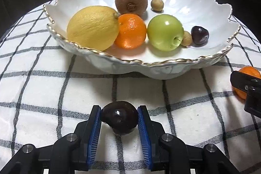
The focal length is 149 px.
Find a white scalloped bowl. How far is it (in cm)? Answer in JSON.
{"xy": [171, 70], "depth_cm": 11.4}
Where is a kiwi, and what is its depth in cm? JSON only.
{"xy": [131, 0], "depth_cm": 21.4}
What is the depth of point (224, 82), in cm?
17.0
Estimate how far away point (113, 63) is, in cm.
11.5
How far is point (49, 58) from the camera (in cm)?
20.5
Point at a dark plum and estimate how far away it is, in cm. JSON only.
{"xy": [120, 117], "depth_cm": 10.6}
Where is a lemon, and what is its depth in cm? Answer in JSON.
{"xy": [93, 27], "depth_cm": 13.9}
